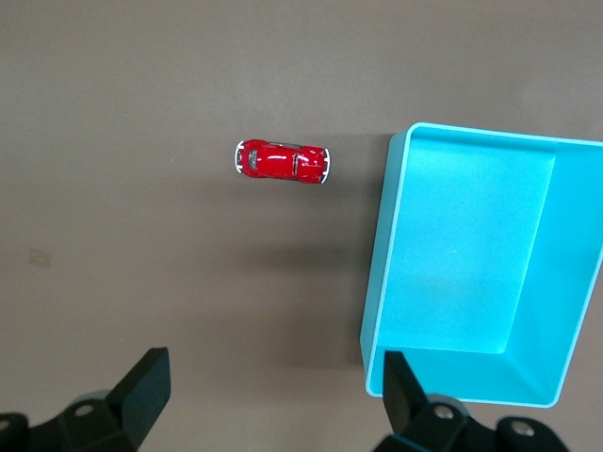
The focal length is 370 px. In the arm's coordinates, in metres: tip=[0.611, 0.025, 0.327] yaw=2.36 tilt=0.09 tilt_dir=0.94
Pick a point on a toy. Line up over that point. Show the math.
Toy: at (283, 161)
Going straight down, the gripper lands at: (289, 221)
Gap right in the picture ≈ -0.006 m
Gap up in the picture ≈ 0.080 m
Picture right, in the arm's axes = (cos(yaw), sin(yaw)) = (cos(2.36), sin(2.36)) = (-0.710, 0.704)
Picture up, in the arm's axes = (-sin(yaw), cos(yaw)) = (-0.704, -0.710)
Move = gap right × picture right + gap up × picture up = -0.006 × (-0.710, 0.704) + 0.080 × (-0.704, -0.710) = (-0.052, -0.061) m
Goal = tip + move = (0.611, 0.025) + (-0.052, -0.061) = (0.559, -0.036) m
Length of the move = √((-0.052)² + (-0.061)²) = 0.080 m
Lined up to begin with (within 0.02 m)? 0.080 ≥ 0.02, so no
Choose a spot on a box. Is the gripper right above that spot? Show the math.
Box: at (377, 282)
Going straight down, the gripper lands at: (289, 221)
Gap right in the picture ≈ 0.103 m
Gap up in the picture ≈ -0.063 m
Picture right, in the arm's axes = (cos(yaw), sin(yaw)) = (cos(2.36), sin(2.36)) = (-0.710, 0.704)
Picture up, in the arm's axes = (-sin(yaw), cos(yaw)) = (-0.704, -0.710)
Move = gap right × picture right + gap up × picture up = 0.103 × (-0.710, 0.704) + (-0.063) × (-0.704, -0.710) = (-0.029, 0.117) m
Goal = tip + move = (0.611, 0.025) + (-0.029, 0.117) = (0.582, 0.142) m
Length of the move = √((-0.029)² + 0.117²) = 0.121 m
Lined up (within 0.02 m)? 0.121 ≥ 0.02, so no
